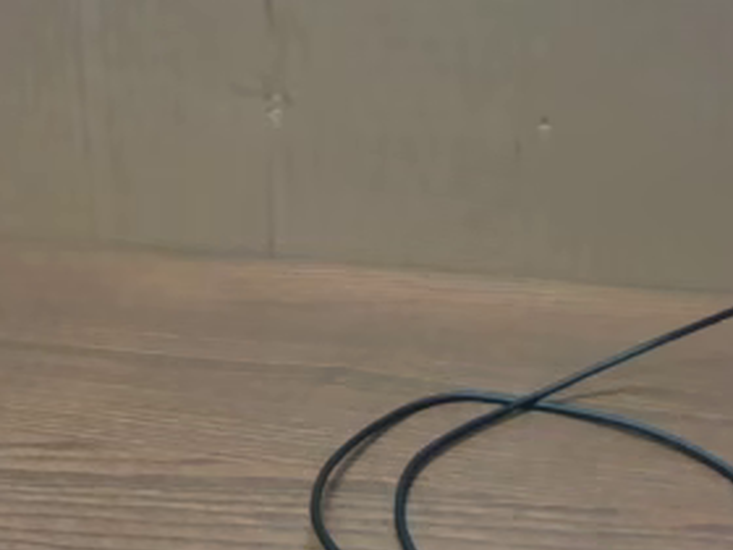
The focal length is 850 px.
- Which is the closer of the two, the spot at pixel <333, 509> or the spot at pixel <522, 82>?
a) the spot at pixel <522, 82>
b) the spot at pixel <333, 509>
- b
- Which one is farther, camera-wise: the spot at pixel <312, 352> or the spot at pixel <399, 459>?
a) the spot at pixel <312, 352>
b) the spot at pixel <399, 459>
- a
- Not the pixel distance, the real one: how far is the spot at pixel <522, 82> from the spot at pixel <399, 459>?
a) 286mm
b) 596mm
c) 137mm
d) 66mm
- a
- Say which is more distant from the camera: the spot at pixel <320, 341> or the spot at pixel <276, 205>.
a) the spot at pixel <320, 341>
b) the spot at pixel <276, 205>
- b
- Range to the spot at pixel <17, 299>?
a) 587mm
b) 989mm
- a
- Please compute the straight-line distance between the spot at pixel <17, 299> and the spot at pixel <320, 341>.
a) 405mm
b) 222mm
c) 122mm
d) 67mm
- b
- Please compute the straight-line distance between the spot at pixel <333, 509> and the spot at pixel <276, 205>.
a) 74mm
b) 306mm
c) 150mm
d) 36mm
- b
